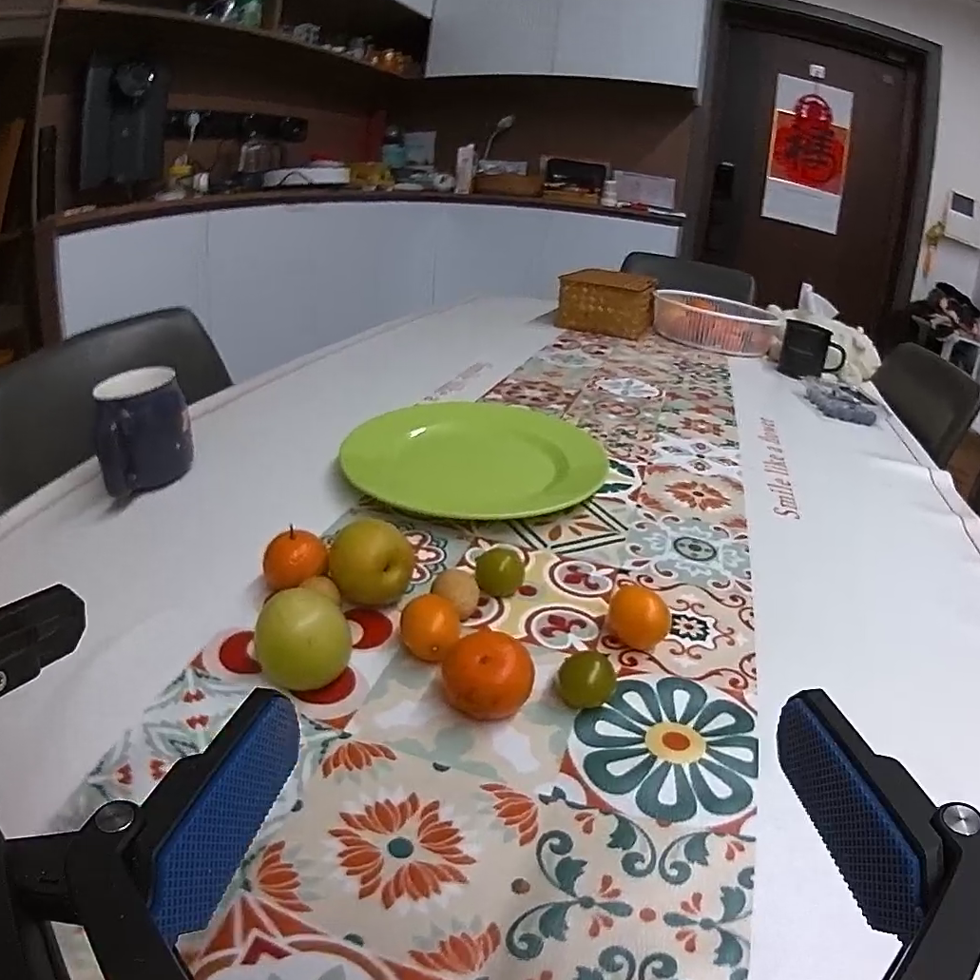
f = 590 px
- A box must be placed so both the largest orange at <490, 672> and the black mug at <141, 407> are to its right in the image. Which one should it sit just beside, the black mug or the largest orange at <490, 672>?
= the black mug
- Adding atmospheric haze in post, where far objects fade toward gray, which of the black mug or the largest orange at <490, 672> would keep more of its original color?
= the largest orange
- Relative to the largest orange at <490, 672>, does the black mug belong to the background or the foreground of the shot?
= the background
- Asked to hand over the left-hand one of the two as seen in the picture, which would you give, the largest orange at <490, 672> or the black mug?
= the black mug
